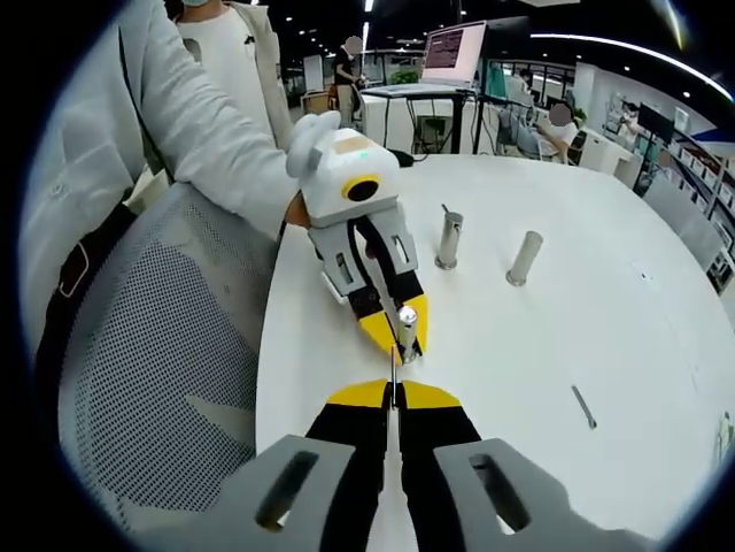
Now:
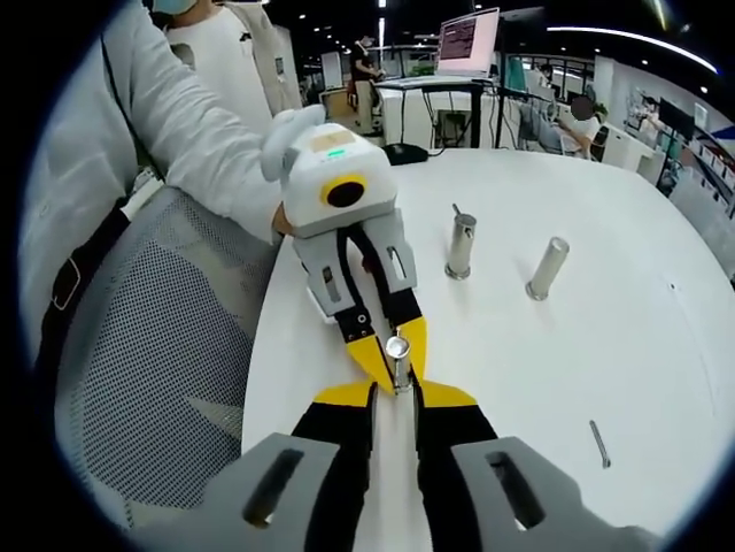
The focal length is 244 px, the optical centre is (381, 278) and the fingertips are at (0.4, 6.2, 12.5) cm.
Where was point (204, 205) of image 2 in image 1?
[214, 200]
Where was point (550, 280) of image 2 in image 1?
[527, 268]
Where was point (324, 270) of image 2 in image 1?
[337, 256]
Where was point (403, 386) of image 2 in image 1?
[408, 358]
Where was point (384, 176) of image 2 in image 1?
[394, 176]
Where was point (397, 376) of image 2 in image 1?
[406, 347]
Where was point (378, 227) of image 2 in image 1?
[383, 218]
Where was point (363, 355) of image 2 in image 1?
[374, 328]
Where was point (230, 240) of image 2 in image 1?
[231, 240]
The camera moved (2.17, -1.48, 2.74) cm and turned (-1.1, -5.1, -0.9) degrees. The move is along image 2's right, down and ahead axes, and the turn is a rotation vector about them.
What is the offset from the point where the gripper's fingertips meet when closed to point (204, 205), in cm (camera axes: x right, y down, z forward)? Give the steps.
Match in image 1: (214, 200)
Lens distortion: too large to triangulate
Estimated depth ~ 21.5 cm
Right of the camera ~ -20.2 cm
Down from the camera ~ -8.3 cm
Offset = (right, down, depth) - fingertips = (-20.2, -8.3, 21.5) - (0.4, 6.2, 12.5) = (-20.6, -14.5, 9.0) cm
Is that point where the fingertips would close? no
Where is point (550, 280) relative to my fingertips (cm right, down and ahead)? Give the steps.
Match in image 1: (527, 268)
Lens distortion: too large to triangulate
Estimated depth ~ 18.6 cm
Right of the camera ~ 15.6 cm
Down from the camera ~ 0.2 cm
Offset = (right, down, depth) - fingertips = (15.6, 0.2, 18.6) - (0.4, 6.2, 12.5) = (15.2, -6.0, 6.1) cm
Is that point where the fingertips would close? no
